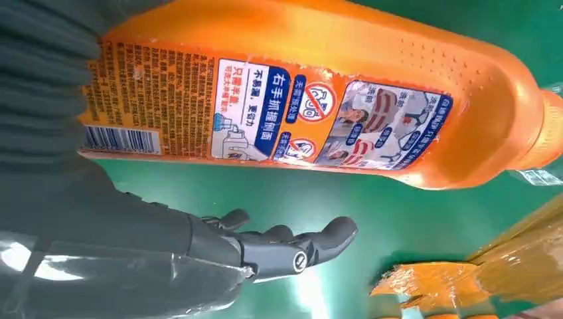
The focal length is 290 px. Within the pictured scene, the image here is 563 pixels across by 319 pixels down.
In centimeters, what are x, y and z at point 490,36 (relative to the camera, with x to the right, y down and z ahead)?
(11.5, -6.9, 15.7)

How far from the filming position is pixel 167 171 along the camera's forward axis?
8.97 inches

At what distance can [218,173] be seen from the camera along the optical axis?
231 mm

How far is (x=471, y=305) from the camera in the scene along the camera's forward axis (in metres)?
0.57

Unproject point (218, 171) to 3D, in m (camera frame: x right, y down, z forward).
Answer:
(-0.051, 0.008, 0.229)

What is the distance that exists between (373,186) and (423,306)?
44.6 centimetres

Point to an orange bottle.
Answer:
(332,80)

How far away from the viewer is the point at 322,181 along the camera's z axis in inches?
9.57

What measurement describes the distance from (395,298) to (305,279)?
0.20m

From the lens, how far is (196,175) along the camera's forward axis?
23.2cm

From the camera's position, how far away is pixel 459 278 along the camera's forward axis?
441mm

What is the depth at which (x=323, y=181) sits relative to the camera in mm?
243

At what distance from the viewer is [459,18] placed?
0.15m
